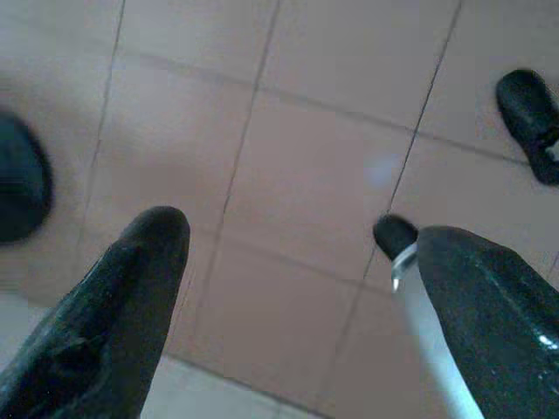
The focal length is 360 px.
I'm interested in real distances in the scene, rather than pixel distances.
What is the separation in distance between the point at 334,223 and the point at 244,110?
0.26m

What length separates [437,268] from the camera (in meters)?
0.09

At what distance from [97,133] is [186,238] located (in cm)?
70.4

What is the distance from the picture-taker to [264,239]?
665 millimetres

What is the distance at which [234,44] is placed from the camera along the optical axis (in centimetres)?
62.0

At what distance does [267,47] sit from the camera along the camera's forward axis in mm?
612

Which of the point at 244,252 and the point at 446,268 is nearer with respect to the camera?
the point at 446,268

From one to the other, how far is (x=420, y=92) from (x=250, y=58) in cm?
29.4

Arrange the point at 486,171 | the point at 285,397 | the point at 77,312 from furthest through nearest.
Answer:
the point at 285,397 → the point at 486,171 → the point at 77,312

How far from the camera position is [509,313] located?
0.207ft

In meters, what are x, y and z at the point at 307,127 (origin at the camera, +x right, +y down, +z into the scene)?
(0.042, -0.142, 0.617)

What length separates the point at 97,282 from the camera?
0.06 meters

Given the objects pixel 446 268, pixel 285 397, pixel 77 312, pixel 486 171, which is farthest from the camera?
pixel 285 397

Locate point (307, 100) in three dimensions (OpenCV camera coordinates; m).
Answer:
(0.042, -0.187, 0.612)

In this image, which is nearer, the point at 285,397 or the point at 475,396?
the point at 475,396

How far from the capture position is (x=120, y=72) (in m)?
0.66

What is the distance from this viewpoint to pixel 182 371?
29.33 inches

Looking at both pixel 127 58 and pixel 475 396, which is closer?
pixel 475 396

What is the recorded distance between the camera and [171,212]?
89mm

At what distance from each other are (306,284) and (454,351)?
1.933ft

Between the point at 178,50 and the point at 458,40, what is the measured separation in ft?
1.55

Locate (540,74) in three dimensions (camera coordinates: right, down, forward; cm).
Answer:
(40.1, -21.0, 55.0)

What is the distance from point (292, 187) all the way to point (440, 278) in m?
0.55
